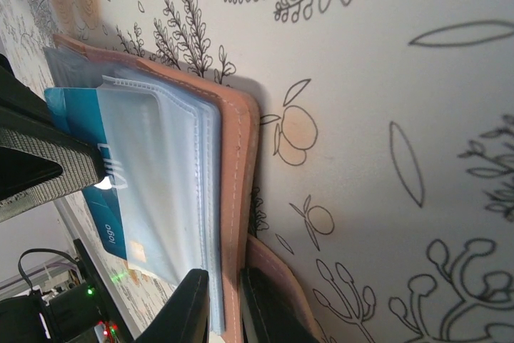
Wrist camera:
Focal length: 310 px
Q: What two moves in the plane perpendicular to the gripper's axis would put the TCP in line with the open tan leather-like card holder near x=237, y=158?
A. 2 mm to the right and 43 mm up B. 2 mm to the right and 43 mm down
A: A
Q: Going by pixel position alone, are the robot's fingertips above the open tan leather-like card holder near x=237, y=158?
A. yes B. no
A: B
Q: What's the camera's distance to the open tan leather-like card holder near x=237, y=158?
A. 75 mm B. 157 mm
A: A
